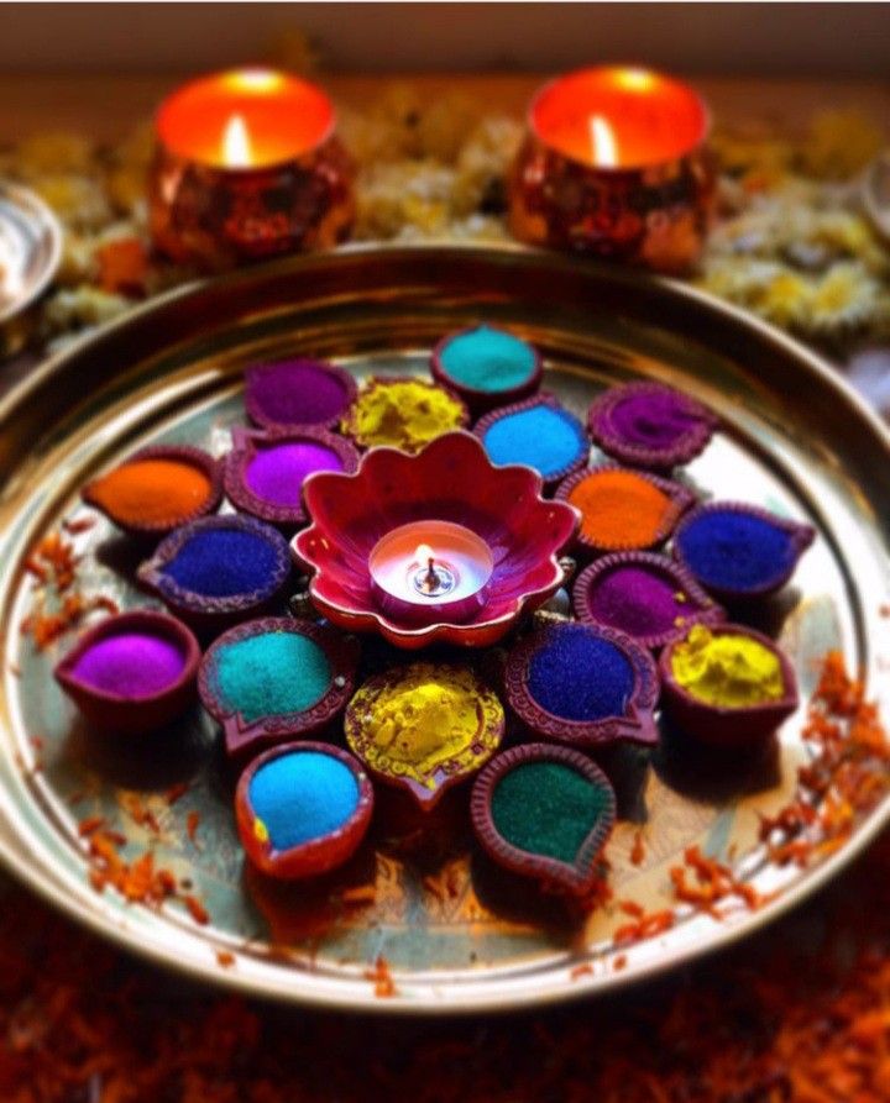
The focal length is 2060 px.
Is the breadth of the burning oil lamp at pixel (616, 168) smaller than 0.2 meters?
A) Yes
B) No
A
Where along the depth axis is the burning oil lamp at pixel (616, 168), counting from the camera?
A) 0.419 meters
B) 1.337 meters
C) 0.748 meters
C
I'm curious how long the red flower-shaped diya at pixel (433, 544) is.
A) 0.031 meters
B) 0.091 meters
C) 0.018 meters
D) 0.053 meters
B
